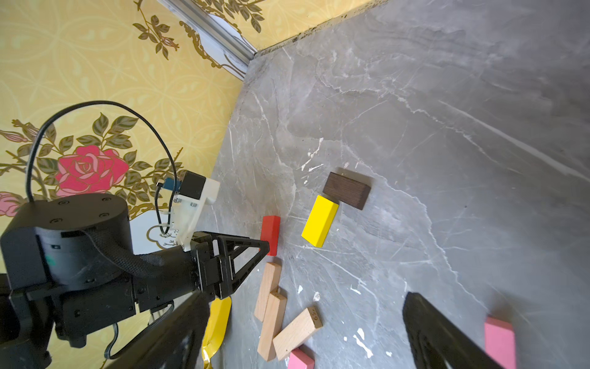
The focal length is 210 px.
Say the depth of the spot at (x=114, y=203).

Its depth is about 18.0 centimetres.

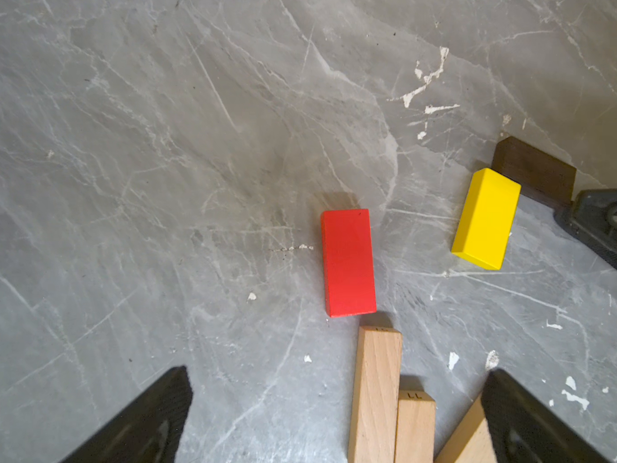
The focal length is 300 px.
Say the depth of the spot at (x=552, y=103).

Its depth is about 22.8 centimetres.

